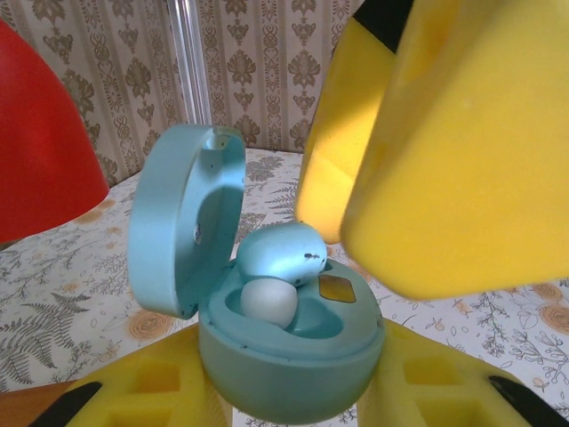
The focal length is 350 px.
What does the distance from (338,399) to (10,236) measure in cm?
16.9

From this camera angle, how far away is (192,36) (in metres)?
0.729

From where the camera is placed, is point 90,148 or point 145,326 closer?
point 90,148

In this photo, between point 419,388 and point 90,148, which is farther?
point 90,148

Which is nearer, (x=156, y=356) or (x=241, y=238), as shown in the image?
(x=156, y=356)

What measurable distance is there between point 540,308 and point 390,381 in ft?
1.208

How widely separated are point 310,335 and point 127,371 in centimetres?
3.8

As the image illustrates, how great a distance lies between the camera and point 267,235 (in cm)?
8.3

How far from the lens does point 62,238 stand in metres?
0.473

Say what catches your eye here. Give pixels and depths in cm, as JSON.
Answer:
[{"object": "earbud", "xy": [277, 253], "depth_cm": 8.0}, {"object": "charging case", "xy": [284, 365], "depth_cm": 6.3}]

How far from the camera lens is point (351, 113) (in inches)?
3.86

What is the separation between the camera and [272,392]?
2.59 inches

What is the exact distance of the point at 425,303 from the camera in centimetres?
35.2

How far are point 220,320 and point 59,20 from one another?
0.612 metres

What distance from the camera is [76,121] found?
0.186 meters

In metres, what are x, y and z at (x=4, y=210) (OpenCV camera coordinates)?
(-0.129, -0.002, 0.156)

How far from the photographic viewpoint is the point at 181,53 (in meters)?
0.737

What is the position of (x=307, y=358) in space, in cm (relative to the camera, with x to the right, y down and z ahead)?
(0.4, 2.7, 6.4)
